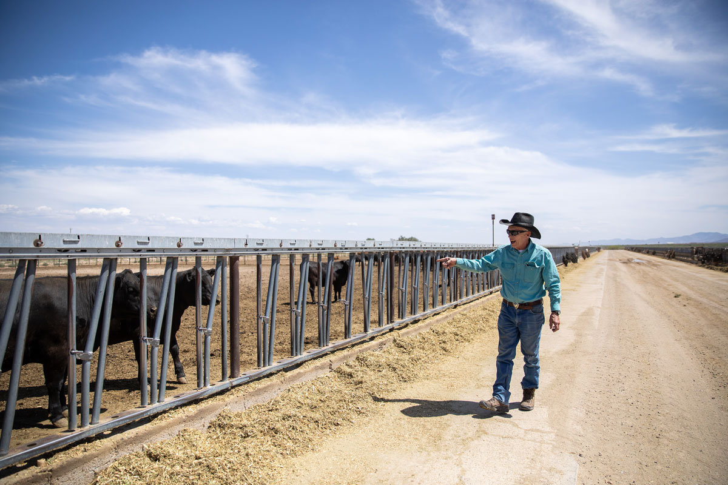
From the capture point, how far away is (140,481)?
321 centimetres

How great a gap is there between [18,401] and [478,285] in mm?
12217

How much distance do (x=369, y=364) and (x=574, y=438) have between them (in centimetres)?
279

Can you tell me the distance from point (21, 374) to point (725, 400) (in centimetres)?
955

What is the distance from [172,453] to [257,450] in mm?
693

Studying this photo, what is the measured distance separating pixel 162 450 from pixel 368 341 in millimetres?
4256

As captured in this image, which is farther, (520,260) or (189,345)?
(189,345)

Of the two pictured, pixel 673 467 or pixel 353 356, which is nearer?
pixel 673 467

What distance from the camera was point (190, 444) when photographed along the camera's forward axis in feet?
12.3

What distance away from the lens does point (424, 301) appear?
33.4 ft

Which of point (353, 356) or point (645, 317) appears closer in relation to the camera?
point (353, 356)

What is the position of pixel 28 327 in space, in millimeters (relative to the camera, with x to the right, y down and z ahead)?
(-2978, 757, 4090)

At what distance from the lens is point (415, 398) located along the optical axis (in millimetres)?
5535

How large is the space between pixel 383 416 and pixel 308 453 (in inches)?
43.6

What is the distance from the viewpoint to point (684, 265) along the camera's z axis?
1663 inches

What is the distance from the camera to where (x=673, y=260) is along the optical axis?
176ft

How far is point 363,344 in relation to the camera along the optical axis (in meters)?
7.14

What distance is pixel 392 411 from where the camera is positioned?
16.7ft

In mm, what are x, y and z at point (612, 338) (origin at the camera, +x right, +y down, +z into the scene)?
(4841, 1874, 8969)

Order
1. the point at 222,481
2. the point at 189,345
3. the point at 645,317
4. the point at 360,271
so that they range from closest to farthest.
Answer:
1. the point at 222,481
2. the point at 189,345
3. the point at 645,317
4. the point at 360,271

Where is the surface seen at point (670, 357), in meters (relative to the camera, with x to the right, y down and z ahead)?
(4.97, 1.87, 7.47)

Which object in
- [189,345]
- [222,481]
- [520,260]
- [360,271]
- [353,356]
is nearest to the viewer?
[222,481]

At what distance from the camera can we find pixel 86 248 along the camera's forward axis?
3.34 metres
